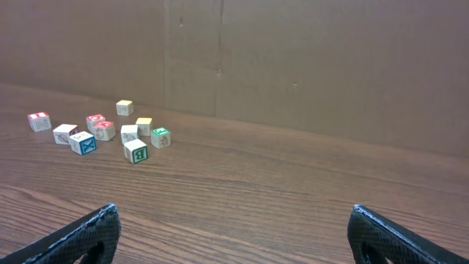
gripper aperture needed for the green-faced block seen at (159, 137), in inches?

It's about 1.5 inches across.

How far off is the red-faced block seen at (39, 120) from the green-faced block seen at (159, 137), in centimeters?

Approximately 26.2 centimeters.

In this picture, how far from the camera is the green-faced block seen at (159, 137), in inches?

18.5 inches.

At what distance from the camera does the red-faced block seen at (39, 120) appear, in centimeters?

49.0 centimeters.

